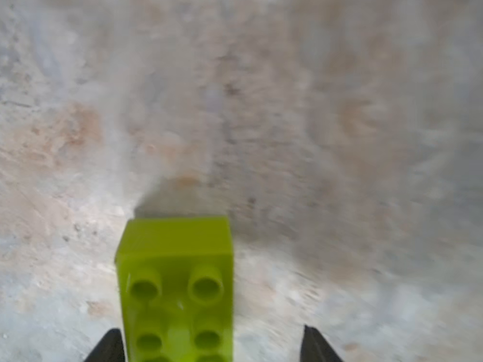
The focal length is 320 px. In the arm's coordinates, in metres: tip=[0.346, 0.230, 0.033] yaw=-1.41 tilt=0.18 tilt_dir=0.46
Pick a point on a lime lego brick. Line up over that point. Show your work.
Lime lego brick: at (175, 261)
Spot straight below the gripper: (211, 340)
Error right in the picture ≈ -0.009 m
Error up in the picture ≈ 0.026 m
Picture right, in the arm's axes = (cos(yaw), sin(yaw)) = (cos(-1.41), sin(-1.41)) = (0.160, -0.987)
Picture up, in the arm's axes = (-sin(yaw), cos(yaw)) = (0.987, 0.160)
Move = error right · picture right + error up · picture up = -0.009 · (0.160, -0.987) + 0.026 · (0.987, 0.160) = (0.024, 0.013) m
Target = tip + move = (0.346, 0.230) + (0.024, 0.013) = (0.370, 0.243) m
Distance to move = √(0.024² + 0.013²) = 0.027 m
Already lined up (within 0.02 m)? 0.027 ≥ 0.02, so no
